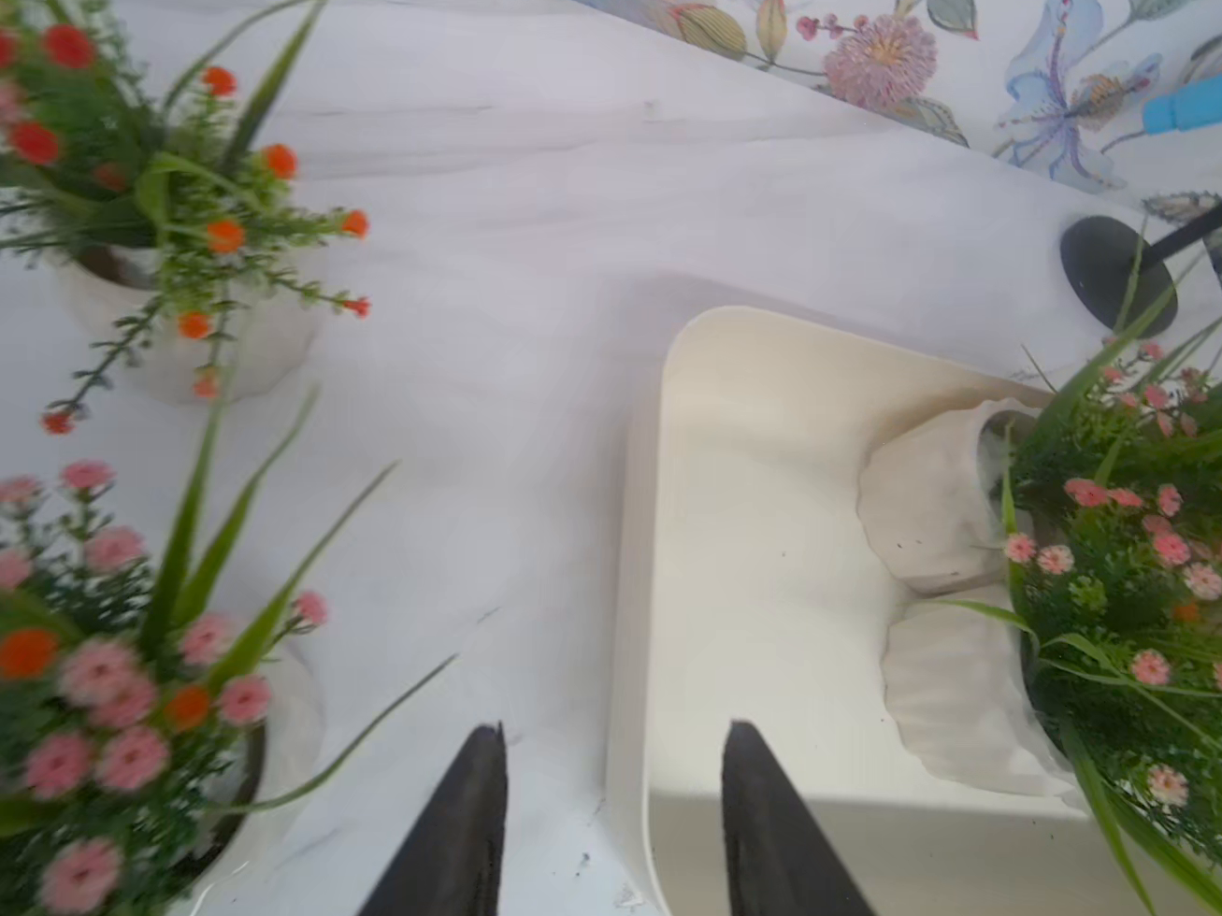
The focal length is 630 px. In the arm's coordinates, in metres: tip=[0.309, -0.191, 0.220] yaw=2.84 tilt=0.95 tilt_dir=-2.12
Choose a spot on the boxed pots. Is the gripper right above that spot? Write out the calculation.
Boxed pots: pixel (944, 500)
Going straight down, the gripper lands at: (465, 735)
Offset right in the image ≈ 0.224 m
Offset up in the image ≈ 0.100 m
Image right, in the arm's axes = (cos(yaw), sin(yaw)) = (cos(2.84), sin(2.84)) = (-0.955, 0.297)
Image up, in the arm's axes = (-sin(yaw), cos(yaw)) = (-0.297, -0.955)
Move = offset right * image right + offset up * image up = 0.224 * (-0.955, 0.297) + 0.100 * (-0.297, -0.955) = (-0.244, -0.029) m
New position = tip + move = (0.309, -0.191) + (-0.244, -0.029) = (0.065, -0.220) m
Length of the move = sqrt((-0.244)^2 + (-0.029)^2) = 0.246 m
Lined up (within 0.02 m)? 0.246 >= 0.02, so no
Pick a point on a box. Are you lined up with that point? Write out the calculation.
Box: pixel (750, 460)
Going straight down, the gripper lands at: (465, 735)
Offset right in the image ≈ 0.150 m
Offset up in the image ≈ 0.134 m
Image right, in the arm's axes = (cos(yaw), sin(yaw)) = (cos(2.84), sin(2.84)) = (-0.955, 0.297)
Image up, in the arm's axes = (-sin(yaw), cos(yaw)) = (-0.297, -0.955)
Move = offset right * image right + offset up * image up = 0.150 * (-0.955, 0.297) + 0.134 * (-0.297, -0.955) = (-0.183, -0.083) m
New position = tip + move = (0.309, -0.191) + (-0.183, -0.083) = (0.126, -0.274) m
Length of the move = sqrt((-0.183)^2 + (-0.083)^2) = 0.201 m
Lined up (within 0.02 m)? 0.201 >= 0.02, so no
